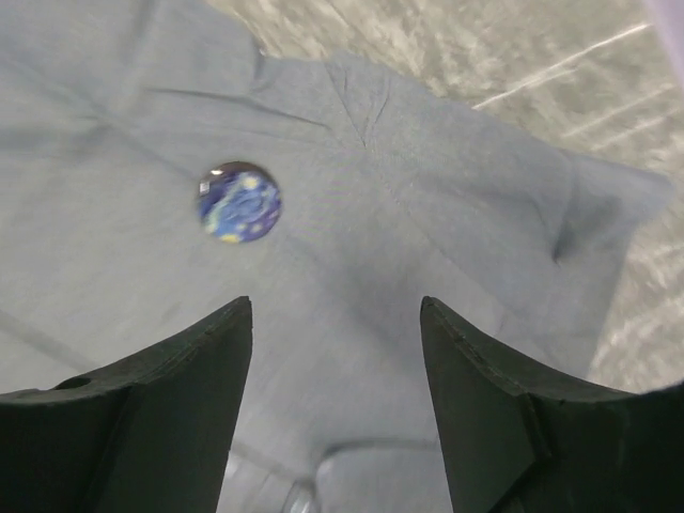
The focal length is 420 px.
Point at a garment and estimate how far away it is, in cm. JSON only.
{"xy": [417, 197], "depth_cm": 25.8}
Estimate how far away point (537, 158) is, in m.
0.272
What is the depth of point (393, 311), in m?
0.271
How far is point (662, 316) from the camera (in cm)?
32.9
